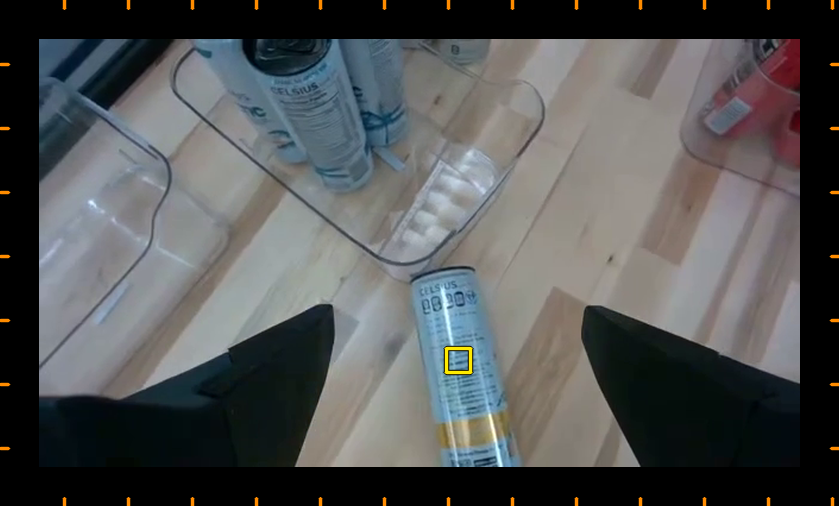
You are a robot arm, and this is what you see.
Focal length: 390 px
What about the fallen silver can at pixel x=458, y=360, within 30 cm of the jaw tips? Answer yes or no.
yes

